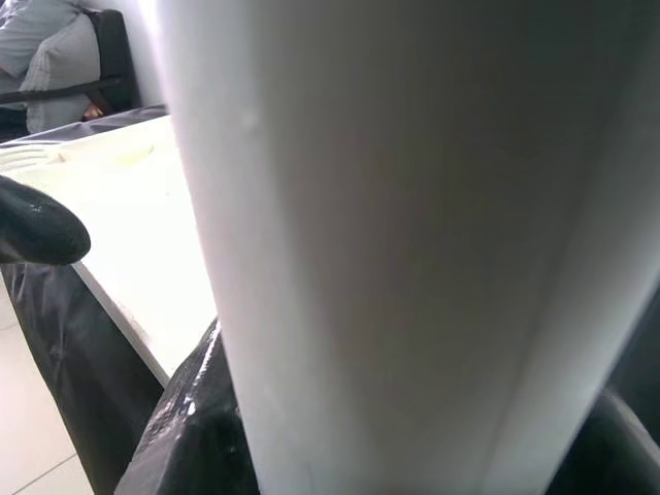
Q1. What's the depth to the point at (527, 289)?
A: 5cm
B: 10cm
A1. A

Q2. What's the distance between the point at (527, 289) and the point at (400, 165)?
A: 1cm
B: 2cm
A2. B

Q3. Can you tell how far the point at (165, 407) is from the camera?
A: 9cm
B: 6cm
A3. B

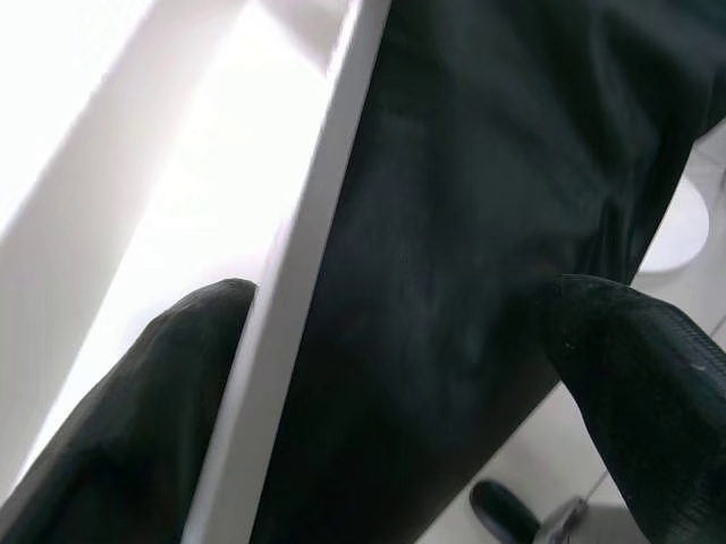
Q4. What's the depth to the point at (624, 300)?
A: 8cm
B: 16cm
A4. A

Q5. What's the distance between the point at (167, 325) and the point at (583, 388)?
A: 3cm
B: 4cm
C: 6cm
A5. C

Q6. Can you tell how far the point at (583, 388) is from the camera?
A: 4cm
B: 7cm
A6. B

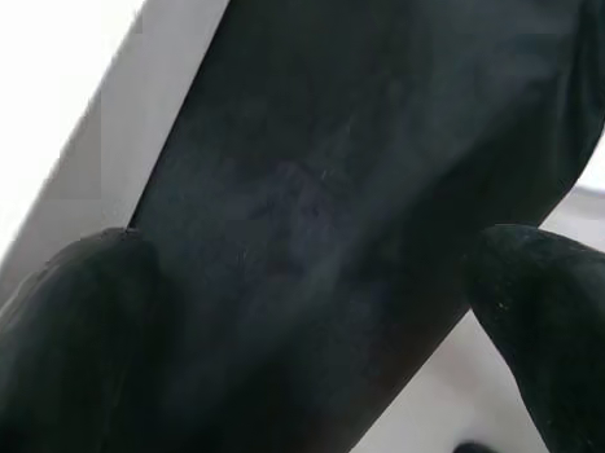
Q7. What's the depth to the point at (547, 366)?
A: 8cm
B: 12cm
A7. A

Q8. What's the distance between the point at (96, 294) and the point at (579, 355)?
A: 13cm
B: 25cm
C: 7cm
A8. C

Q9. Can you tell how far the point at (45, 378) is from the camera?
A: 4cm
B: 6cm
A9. B

